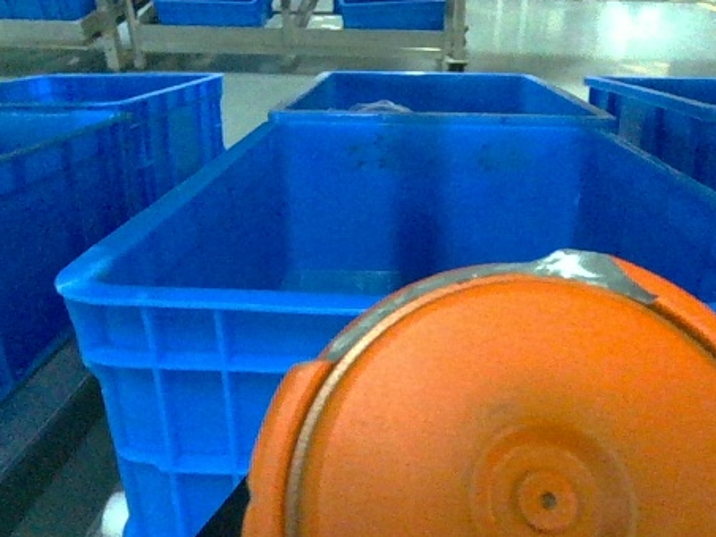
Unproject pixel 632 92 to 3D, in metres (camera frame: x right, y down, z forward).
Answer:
(0.366, -0.234, 0.834)

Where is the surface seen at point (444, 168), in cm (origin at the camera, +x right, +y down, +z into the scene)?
(8.5, -9.8, 62.5)

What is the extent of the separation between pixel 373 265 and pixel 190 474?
0.413 meters

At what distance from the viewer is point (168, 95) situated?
0.841 m

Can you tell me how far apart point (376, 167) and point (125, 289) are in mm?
420

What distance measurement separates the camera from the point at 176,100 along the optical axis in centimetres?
87.0

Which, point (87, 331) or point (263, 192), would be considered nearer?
point (87, 331)

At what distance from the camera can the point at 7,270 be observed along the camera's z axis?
46.4 cm

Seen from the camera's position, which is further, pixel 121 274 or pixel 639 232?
pixel 639 232

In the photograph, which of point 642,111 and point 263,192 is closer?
point 263,192

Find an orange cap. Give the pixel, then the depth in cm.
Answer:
[548, 471], 7.2 cm

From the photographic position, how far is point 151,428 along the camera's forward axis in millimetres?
261

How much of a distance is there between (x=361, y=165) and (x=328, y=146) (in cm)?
3.7

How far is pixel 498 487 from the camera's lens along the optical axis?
0.239ft

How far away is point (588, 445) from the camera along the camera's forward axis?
0.073 metres

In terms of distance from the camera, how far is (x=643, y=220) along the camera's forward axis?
458 millimetres

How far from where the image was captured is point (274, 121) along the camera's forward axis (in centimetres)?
62.7

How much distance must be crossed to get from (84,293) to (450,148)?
44.7cm
